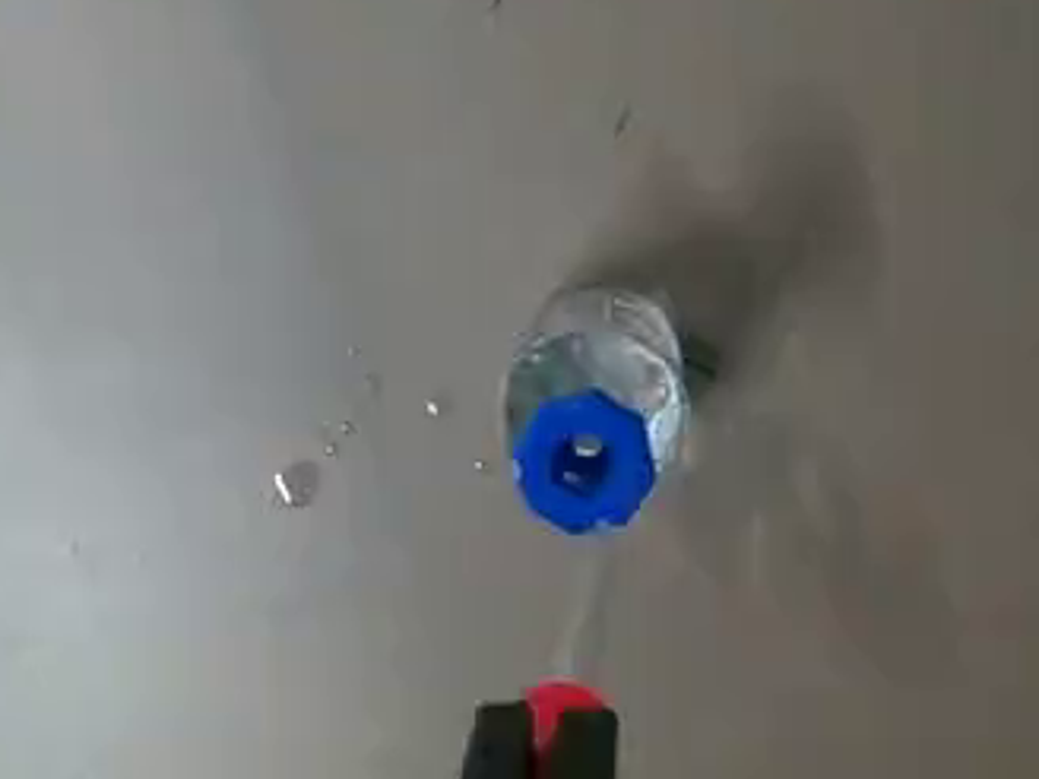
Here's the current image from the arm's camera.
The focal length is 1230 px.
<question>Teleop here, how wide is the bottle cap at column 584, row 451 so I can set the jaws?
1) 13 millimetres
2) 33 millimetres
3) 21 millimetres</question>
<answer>2)</answer>
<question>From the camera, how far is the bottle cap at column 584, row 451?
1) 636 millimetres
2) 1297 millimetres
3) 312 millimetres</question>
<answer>3)</answer>
